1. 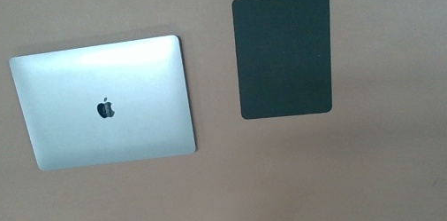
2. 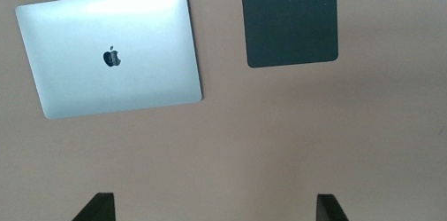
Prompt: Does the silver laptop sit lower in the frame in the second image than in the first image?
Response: no

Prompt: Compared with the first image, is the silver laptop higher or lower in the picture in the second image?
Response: higher

